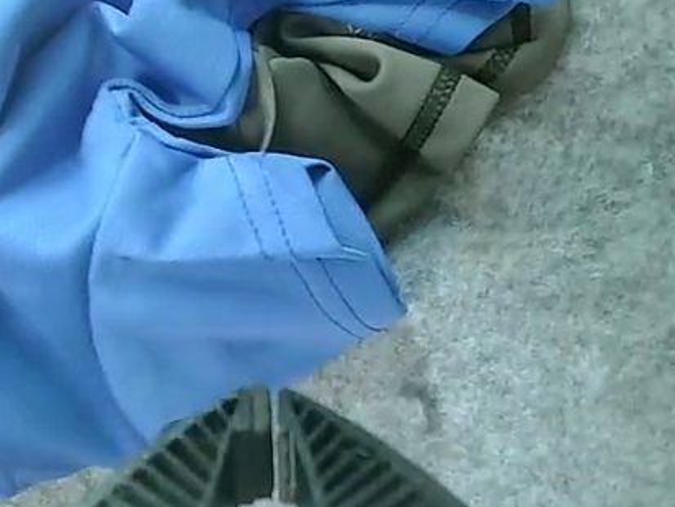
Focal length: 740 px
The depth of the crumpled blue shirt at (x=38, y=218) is 0.172 metres.
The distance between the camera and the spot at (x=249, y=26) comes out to 0.209 metres.
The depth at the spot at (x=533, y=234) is 0.237 metres.
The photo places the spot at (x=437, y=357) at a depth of 0.243 metres.
